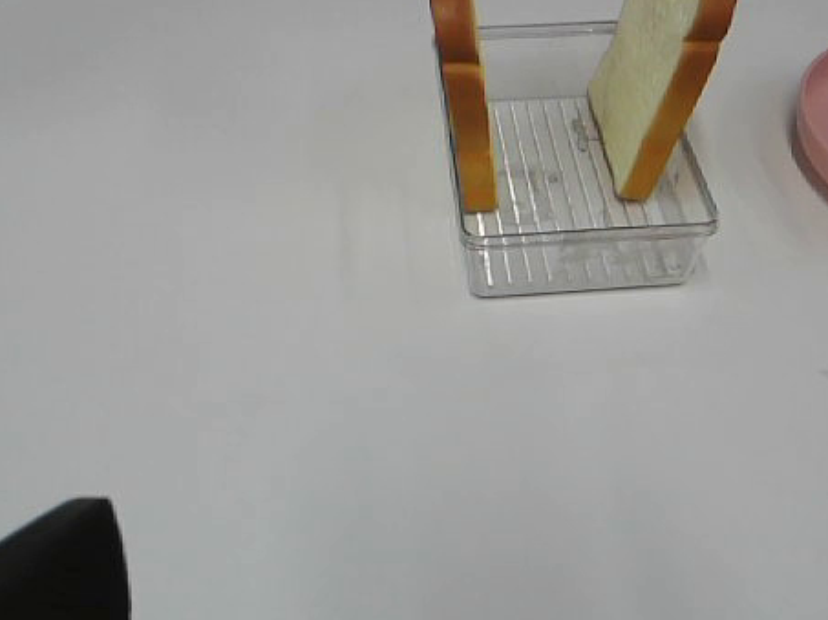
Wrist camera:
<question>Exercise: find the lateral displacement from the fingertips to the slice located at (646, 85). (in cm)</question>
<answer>right 9.2 cm</answer>
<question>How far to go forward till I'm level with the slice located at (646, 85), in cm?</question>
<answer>39.5 cm</answer>
